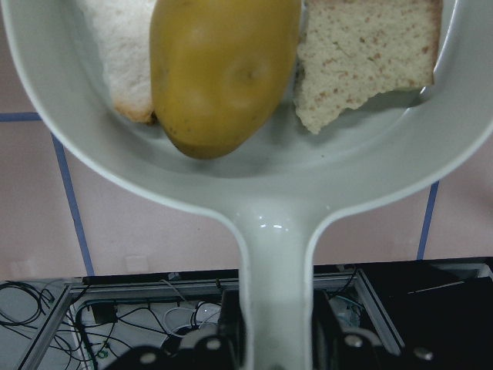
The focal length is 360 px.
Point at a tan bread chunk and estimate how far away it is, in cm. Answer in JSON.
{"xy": [363, 48], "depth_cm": 17.0}
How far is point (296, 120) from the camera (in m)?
0.189
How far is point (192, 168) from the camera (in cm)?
18.0
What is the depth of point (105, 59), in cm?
16.8
